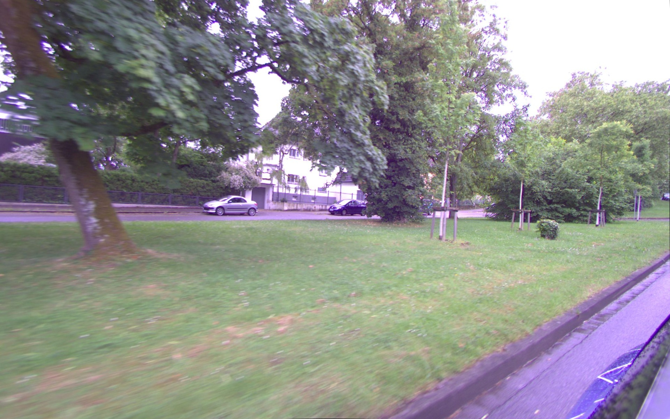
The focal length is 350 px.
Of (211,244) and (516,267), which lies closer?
(516,267)

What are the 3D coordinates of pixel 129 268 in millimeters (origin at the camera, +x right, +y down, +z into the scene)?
(-3195, 959, 5506)

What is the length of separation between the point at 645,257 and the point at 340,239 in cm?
810

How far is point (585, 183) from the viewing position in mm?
25718

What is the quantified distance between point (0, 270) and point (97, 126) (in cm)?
247

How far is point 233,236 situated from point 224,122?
4.63 meters

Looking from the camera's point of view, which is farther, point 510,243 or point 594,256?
point 510,243

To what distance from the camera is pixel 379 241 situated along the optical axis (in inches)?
405

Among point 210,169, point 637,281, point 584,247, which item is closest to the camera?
point 637,281

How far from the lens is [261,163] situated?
117 feet

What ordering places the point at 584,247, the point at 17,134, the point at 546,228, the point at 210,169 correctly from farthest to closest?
the point at 210,169 > the point at 546,228 > the point at 584,247 > the point at 17,134

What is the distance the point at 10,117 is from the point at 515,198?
3128 cm

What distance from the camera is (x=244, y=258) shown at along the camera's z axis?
7.28 meters

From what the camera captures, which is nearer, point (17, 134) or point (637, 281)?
point (17, 134)

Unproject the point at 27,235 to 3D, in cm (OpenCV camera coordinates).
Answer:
(-767, 72, 876)

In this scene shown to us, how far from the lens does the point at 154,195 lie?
82.6ft

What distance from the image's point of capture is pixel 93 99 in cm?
530

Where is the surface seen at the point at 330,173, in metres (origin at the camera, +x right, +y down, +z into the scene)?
(0.00, -0.60, 6.68)

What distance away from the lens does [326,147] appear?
7.01m

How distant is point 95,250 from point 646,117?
46.7m

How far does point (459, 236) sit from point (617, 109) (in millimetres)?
40161

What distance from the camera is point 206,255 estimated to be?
708 centimetres

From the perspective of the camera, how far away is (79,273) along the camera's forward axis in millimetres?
5028
